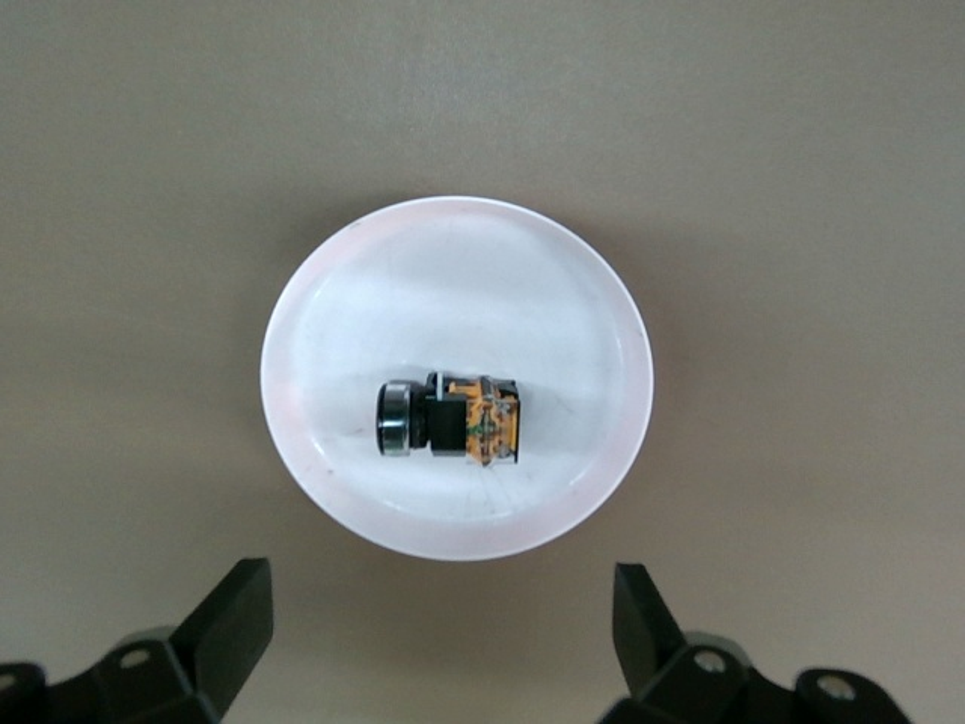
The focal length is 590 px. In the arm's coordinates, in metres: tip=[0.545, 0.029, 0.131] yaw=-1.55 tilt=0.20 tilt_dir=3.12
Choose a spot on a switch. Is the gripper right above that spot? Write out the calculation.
Switch: pixel (454, 421)
Going straight down, the gripper lands at: (461, 420)
Gap right in the picture: about -0.003 m
Gap up in the picture: about -0.001 m
Picture right, in the arm's axes = (cos(yaw), sin(yaw)) = (cos(-1.55), sin(-1.55)) = (0.021, -1.000)
Picture up, in the arm's axes = (-sin(yaw), cos(yaw)) = (1.000, 0.021)
Move = gap right * picture right + gap up * picture up = -0.003 * (0.021, -1.000) + (-0.001) * (1.000, 0.021) = (-0.001, 0.003) m
Target = tip + move = (0.545, 0.029) + (-0.001, 0.003) = (0.544, 0.032) m
Length of the move = sqrt((-0.001)^2 + 0.003^2) = 0.003 m
Lined up (within 0.02 m)? 0.003 < 0.02, so yes
